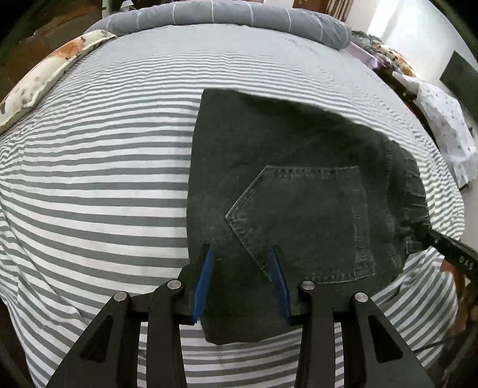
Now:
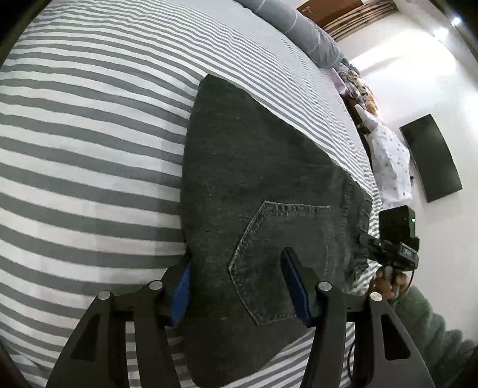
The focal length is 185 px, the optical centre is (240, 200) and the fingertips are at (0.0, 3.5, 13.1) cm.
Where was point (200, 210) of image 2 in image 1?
[196, 181]
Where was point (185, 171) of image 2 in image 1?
[191, 161]
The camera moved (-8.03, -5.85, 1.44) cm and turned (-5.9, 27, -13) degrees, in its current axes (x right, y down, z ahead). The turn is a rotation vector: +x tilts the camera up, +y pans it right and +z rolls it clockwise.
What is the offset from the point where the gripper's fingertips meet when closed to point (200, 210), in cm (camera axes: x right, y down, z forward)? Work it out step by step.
Match in image 1: (196, 181)
Lens distortion: small
With the camera's turn undone = (196, 181) rotated by (5.9, -27, 13) degrees = (92, 129)
Disparity in x = 92 - 200 = -108 px
Pixels from centre = 92 - 240 = -148 px
Depth = (focal length · move right - pixels from centre · move ahead) / disparity = (185 · (-8.03) - (-148) · 1.44) / (-108) = (-1485.55 - (-213.12)) / (-108) = -1272.43 / (-108) = 11.8 cm
Right of the camera = (x - centre x) · depth / focal length = (200 - 240) · 11.8 / 185 = -2.6 cm
Down from the camera = (y - centre y) · depth / focal length = (210 - 200) · 11.8 / 185 = 0.6 cm
From the fingertips = (right, down, depth) - fingertips = (-2.6, 0.6, 11.8) - (0.0, 3.5, 13.1) = (-2.6, -2.9, -1.3) cm
Between the fingers? no
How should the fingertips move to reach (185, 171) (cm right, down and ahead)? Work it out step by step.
Match in image 1: (191, 161)
Lens distortion: small
With the camera's turn undone = (191, 161) rotated by (5.9, -27, 13) degrees = (89, 101)
Disparity in x = 89 - 185 = -96 px
Pixels from centre = 89 - 240 = -151 px
Depth = (focal length · move right - pixels from centre · move ahead) / disparity = (185 · (-8.03) - (-151) · 1.44) / (-96) = (-1485.55 - (-217.44)) / (-96) = -1268.11 / (-96) = 13.2 cm
Right of the camera ≈ -4.1 cm
Down from the camera ≈ -2.2 cm
From the fingertips = (right, down, depth) - fingertips = (-4.1, -2.2, 13.2) - (0.0, 3.5, 13.1) = (-4.1, -5.7, 0.1) cm
Between the fingers? no
